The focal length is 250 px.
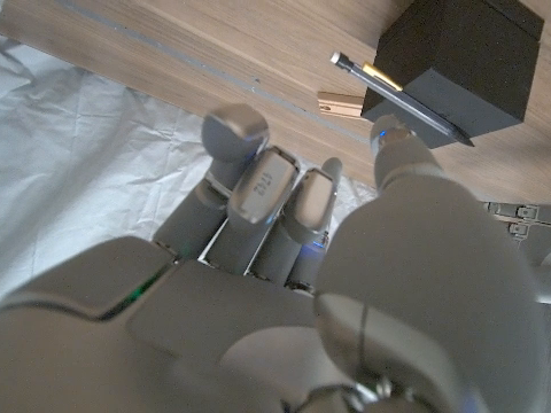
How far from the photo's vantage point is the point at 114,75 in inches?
22.78

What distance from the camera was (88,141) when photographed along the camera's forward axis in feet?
2.019

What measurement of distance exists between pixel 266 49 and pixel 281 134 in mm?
276

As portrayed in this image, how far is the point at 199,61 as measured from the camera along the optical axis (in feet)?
1.324

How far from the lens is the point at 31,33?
0.517m

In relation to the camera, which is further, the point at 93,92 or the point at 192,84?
the point at 93,92

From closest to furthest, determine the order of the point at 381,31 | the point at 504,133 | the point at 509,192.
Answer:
the point at 381,31 → the point at 504,133 → the point at 509,192

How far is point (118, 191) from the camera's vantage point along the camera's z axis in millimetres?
605

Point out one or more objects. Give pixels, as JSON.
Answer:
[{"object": "gold band", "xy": [380, 72]}]

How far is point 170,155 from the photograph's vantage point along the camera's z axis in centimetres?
63.1

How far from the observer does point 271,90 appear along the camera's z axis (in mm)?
413

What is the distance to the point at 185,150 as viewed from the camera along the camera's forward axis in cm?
63.9

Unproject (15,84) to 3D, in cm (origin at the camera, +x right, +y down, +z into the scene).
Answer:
(-54.4, -23.7, 59.2)

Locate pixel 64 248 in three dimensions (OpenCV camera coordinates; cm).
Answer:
(-45.0, 8.4, 58.8)

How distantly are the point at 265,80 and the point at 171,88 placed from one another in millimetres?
255

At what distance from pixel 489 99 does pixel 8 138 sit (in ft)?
2.697

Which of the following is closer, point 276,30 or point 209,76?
point 276,30

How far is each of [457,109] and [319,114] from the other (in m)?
0.270
